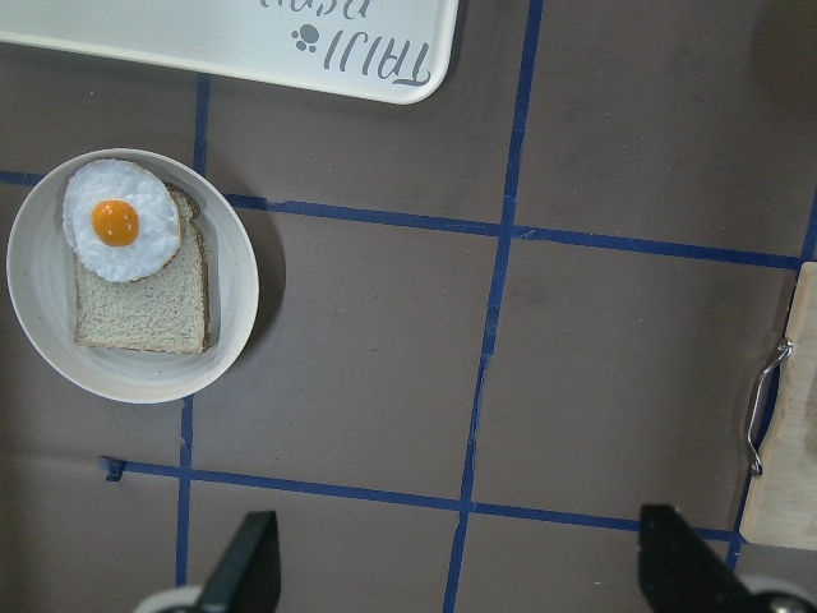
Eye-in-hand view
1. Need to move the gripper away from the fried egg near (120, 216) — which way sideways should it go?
right
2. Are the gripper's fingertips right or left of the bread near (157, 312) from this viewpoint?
right
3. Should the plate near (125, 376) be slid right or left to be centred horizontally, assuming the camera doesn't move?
right
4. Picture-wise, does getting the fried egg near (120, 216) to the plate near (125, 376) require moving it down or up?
down
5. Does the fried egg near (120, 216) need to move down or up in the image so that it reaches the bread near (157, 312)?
down
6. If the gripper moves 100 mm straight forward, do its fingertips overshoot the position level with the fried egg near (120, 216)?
Nope.
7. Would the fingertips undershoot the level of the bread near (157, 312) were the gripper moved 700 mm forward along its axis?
Nope.
